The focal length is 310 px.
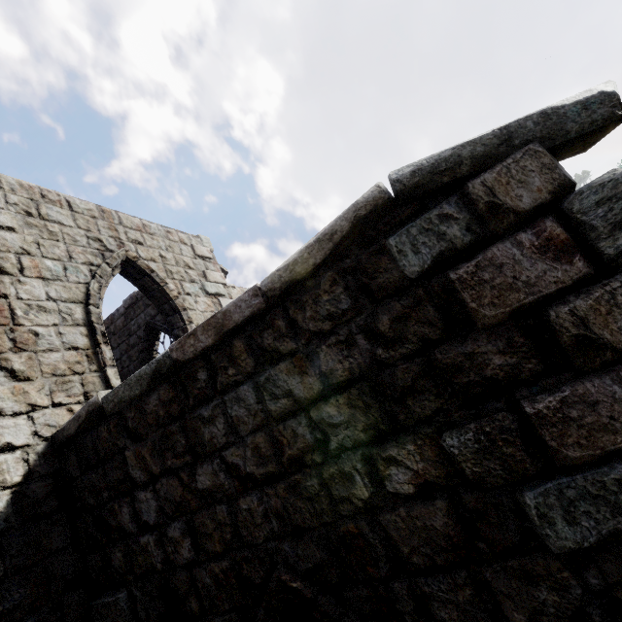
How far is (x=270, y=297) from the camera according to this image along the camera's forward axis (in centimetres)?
255

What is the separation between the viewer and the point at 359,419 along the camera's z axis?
7.30 feet

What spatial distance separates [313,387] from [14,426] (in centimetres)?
394

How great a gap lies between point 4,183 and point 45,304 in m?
2.34

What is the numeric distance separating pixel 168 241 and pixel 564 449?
27.4 ft

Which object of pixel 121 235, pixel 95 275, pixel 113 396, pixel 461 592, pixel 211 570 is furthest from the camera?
pixel 121 235

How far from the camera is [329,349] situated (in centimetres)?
235

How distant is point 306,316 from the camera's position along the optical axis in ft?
8.02

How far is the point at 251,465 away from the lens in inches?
103

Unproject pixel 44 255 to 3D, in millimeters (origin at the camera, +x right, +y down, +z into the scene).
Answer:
(-4386, -919, 5113)

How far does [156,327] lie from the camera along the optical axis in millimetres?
9719

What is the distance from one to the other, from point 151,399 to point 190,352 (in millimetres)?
791

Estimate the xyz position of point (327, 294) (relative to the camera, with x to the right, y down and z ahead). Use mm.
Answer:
(122, -122, 2371)

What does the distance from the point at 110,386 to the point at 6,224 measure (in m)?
3.03

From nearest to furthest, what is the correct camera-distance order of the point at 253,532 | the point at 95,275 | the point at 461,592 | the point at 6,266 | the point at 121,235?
the point at 461,592 < the point at 253,532 < the point at 6,266 < the point at 95,275 < the point at 121,235

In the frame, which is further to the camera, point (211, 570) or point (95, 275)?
point (95, 275)

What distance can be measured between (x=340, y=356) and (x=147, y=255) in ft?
20.8

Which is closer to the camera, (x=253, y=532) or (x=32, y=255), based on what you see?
(x=253, y=532)

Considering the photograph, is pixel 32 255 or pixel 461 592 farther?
pixel 32 255

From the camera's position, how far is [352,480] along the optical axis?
7.32 ft

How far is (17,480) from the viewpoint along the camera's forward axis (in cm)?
355

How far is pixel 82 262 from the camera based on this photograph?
5.61m

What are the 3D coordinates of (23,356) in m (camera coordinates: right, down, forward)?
(-3.87, 0.61, 4.19)
